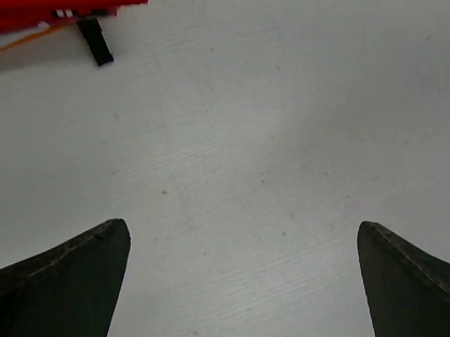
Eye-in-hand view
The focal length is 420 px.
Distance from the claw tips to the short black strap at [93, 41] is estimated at 290 millimetres.
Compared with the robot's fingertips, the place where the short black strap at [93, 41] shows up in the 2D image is higher.
